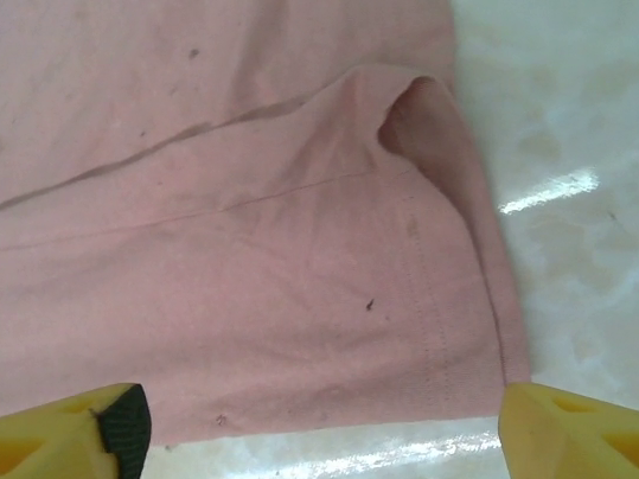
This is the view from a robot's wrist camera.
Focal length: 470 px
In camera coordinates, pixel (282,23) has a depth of 188 mm.
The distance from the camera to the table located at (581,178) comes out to 162 mm.
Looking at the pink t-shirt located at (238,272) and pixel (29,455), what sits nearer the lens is pixel (29,455).
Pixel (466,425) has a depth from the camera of 176 mm.
